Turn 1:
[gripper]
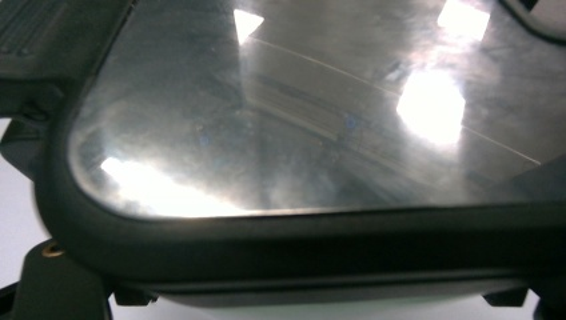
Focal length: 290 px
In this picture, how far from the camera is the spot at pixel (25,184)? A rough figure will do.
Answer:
0.19 m
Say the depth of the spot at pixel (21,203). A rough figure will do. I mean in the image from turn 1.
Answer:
0.19 m
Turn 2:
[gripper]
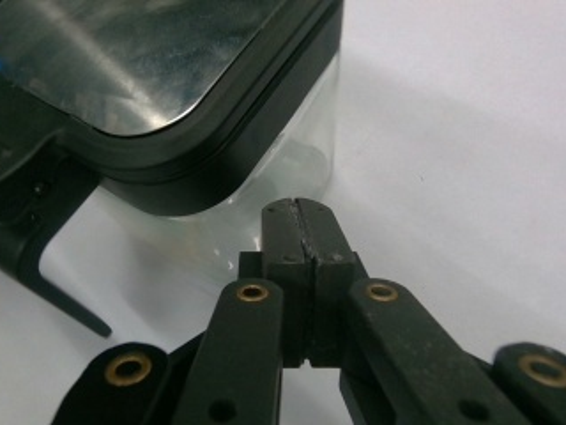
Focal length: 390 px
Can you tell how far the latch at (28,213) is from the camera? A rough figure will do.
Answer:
0.08 m
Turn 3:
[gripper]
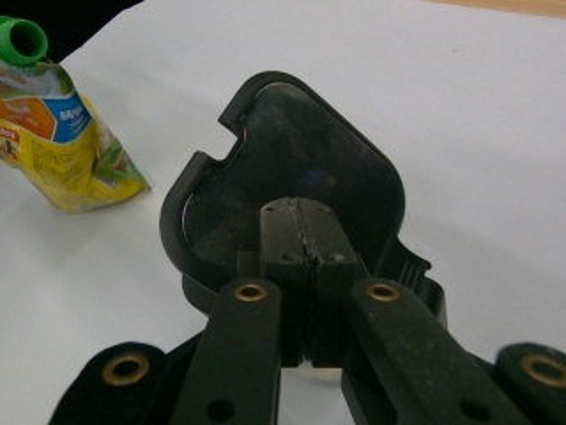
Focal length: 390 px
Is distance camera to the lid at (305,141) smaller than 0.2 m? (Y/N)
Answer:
Y
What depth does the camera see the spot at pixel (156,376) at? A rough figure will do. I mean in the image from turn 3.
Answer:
0.05 m
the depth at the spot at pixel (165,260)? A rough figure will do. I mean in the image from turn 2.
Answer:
0.15 m
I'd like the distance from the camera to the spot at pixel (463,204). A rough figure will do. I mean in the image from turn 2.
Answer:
0.15 m
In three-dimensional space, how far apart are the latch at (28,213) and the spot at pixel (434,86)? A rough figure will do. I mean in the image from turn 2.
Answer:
0.16 m
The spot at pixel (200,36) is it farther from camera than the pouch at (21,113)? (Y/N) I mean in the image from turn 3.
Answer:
Y
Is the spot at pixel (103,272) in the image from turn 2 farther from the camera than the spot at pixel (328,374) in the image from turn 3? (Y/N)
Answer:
N
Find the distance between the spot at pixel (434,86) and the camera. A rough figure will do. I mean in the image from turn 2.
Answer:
0.17 m
